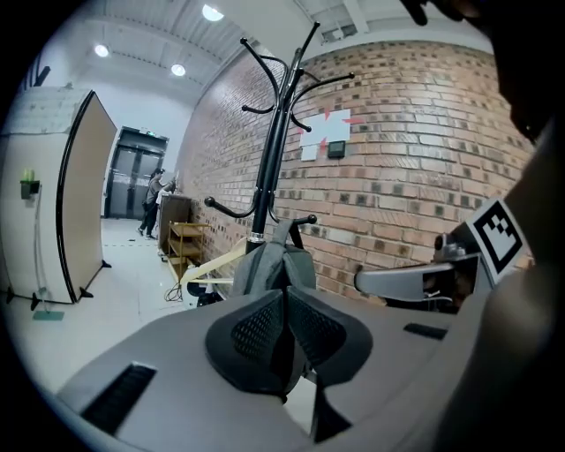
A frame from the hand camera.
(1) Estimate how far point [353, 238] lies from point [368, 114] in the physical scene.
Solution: approx 25.0 in
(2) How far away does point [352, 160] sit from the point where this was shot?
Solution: 21.7 in from the camera.
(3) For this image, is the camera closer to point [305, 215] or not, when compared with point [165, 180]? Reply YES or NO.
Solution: YES
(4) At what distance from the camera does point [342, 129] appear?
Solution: It's 22.6 in away.
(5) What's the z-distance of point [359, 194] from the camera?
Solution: Close to 21.1 in.
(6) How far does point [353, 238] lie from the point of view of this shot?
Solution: Roughly 21.5 in from the viewpoint.
